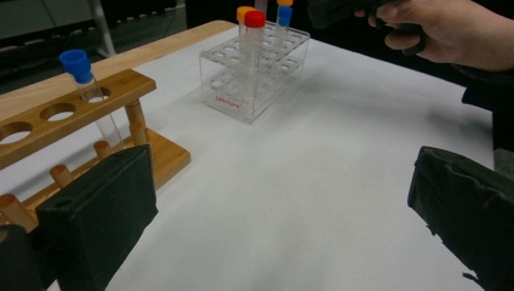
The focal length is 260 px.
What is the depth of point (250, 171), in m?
0.28
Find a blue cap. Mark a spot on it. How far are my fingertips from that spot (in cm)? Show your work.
Where the fingertips would meet: at (279, 163), depth ≈ 11.4 cm
Blue cap: at (74, 58), depth ≈ 18.3 cm
Forward = object depth - fingertip depth = 18.3 - 11.4 = 6.9 cm
Right of the fingertips ≈ -13.8 cm
Down from the fingertips ≈ -6.9 cm
Distance = sqrt(forward^2 + right^2 + down^2) = sqrt(6.9^2 + (-13.8)^2 + (-6.9)^2) = 16.9 cm
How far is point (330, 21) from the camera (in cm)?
28.1
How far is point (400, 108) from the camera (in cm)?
39.2
